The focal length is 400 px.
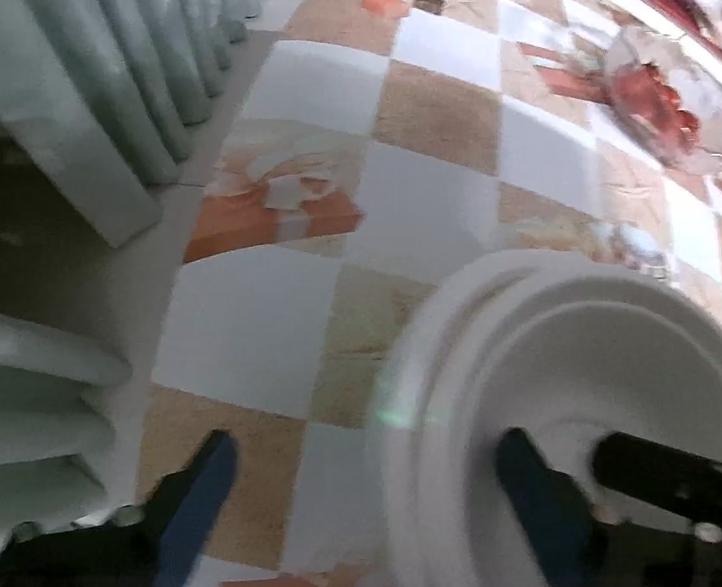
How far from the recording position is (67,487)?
47.4 cm

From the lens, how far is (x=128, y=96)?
477 millimetres

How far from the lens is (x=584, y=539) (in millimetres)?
56

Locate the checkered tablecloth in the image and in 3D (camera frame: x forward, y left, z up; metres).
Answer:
(440,110), at (0.187, -0.040, 0.095)

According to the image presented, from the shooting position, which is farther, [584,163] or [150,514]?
[584,163]

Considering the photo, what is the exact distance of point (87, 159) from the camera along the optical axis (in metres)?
0.459

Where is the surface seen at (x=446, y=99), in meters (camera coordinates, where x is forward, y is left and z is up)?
(0.190, -0.045, 0.104)

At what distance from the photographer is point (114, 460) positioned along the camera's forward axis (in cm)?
59.1

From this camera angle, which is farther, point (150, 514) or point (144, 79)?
point (144, 79)

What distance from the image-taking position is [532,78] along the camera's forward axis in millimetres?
208

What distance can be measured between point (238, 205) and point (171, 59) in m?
0.634

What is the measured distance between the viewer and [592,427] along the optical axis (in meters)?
0.123

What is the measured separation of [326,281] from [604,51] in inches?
12.13

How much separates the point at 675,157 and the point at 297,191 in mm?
243

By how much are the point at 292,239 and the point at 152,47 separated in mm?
598

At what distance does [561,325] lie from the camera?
0.108 metres

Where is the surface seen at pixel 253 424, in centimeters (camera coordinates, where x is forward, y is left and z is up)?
(13.6, 4.0, -4.7)

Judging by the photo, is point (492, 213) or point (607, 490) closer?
point (607, 490)
